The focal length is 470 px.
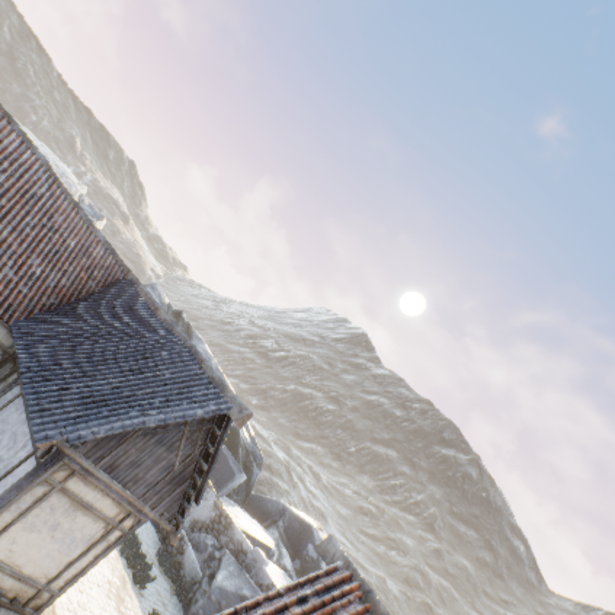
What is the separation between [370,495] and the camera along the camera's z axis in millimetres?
84019

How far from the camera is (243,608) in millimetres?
6840

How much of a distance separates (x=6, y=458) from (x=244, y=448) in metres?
21.9

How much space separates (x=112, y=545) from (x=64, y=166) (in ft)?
91.8

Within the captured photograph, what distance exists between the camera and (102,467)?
908 cm

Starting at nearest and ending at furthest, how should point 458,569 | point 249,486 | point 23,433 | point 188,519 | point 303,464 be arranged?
point 23,433
point 188,519
point 249,486
point 303,464
point 458,569

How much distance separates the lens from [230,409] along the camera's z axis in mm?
9819

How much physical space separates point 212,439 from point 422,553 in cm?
7532

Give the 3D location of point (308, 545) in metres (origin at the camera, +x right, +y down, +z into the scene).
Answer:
(-0.18, 13.97, 29.03)

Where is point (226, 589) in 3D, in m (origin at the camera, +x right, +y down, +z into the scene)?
(-3.19, 10.45, 18.03)

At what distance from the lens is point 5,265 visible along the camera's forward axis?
10.4 metres

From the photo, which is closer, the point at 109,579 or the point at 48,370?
the point at 48,370

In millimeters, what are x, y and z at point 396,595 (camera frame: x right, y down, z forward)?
(9164, 31407, 55879)

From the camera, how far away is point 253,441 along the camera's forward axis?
1224 inches

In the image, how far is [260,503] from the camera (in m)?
31.2

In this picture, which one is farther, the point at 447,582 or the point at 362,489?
the point at 362,489

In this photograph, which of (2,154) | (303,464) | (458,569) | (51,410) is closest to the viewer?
(51,410)

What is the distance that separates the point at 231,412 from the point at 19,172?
829cm

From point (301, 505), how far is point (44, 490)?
4708 centimetres

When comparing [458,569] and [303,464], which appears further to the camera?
[458,569]

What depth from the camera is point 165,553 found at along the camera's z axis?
1920cm

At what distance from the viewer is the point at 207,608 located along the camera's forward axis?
17504 mm

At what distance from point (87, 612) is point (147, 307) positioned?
25.7 ft
